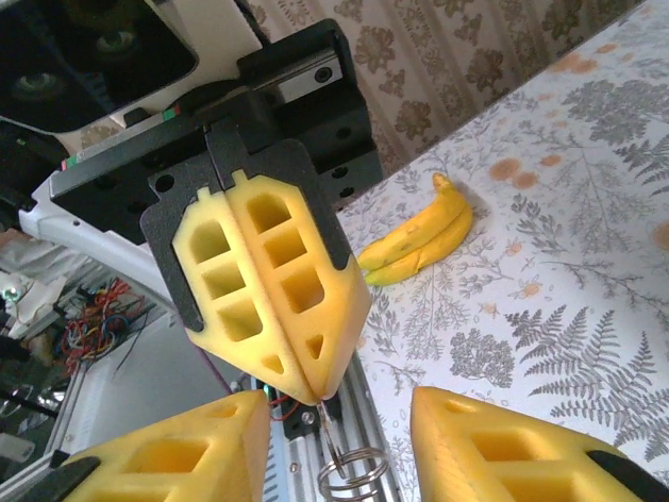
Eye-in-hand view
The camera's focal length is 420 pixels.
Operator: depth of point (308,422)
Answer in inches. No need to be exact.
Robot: 18 in
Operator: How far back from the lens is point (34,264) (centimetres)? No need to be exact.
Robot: 118 cm
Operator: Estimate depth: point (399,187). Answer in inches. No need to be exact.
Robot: 25 in
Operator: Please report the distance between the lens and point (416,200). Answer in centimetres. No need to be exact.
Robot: 60 cm
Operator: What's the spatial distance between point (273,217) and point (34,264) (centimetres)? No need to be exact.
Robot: 135 cm
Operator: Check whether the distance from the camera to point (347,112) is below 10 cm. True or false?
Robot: false
